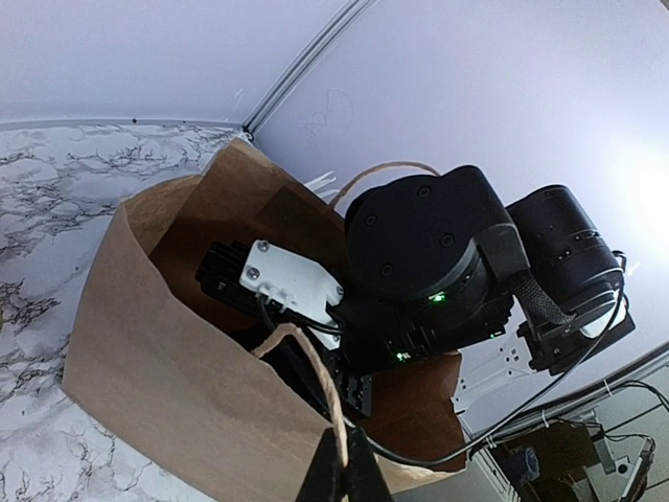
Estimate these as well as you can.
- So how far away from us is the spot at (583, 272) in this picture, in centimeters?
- About 16.0 cm from the camera.
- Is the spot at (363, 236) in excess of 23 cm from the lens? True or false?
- false
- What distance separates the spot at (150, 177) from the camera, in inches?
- About 21.5 in from the camera.
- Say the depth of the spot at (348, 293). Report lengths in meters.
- Approximately 0.244 m.
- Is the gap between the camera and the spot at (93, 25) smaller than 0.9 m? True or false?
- true
